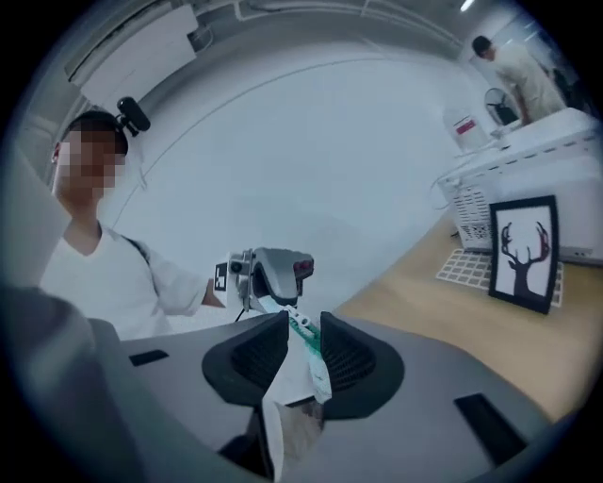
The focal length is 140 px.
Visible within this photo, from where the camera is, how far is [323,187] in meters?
0.722

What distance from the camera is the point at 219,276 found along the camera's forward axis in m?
0.240

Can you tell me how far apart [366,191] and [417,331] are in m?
0.693

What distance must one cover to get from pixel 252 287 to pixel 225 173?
761mm

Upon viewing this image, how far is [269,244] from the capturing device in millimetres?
715

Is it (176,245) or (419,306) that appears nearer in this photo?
(419,306)

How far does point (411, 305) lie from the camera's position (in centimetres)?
35.2

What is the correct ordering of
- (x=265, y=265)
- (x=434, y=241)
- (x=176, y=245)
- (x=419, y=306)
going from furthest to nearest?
1. (x=176, y=245)
2. (x=434, y=241)
3. (x=419, y=306)
4. (x=265, y=265)

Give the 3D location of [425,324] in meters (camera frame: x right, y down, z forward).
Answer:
(0.307, 0.211, 0.263)

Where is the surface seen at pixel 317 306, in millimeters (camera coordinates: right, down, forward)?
(72, 350, 728)

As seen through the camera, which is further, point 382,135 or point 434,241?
point 382,135

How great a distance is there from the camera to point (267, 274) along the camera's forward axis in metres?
0.164

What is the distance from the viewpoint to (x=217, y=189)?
0.699 m

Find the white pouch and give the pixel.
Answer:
(294, 383)

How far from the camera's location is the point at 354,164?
0.728m

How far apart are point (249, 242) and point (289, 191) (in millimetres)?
338

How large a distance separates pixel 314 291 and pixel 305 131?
0.905m

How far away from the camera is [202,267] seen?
705 mm
